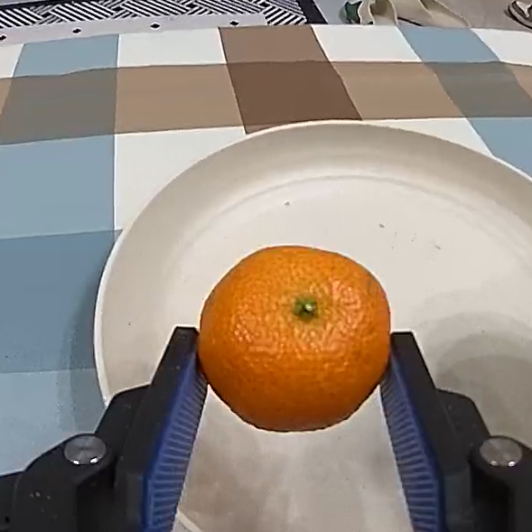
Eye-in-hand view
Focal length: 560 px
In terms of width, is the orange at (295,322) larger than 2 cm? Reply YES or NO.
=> YES
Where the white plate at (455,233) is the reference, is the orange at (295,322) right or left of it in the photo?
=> left
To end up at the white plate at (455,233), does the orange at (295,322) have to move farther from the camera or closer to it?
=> farther
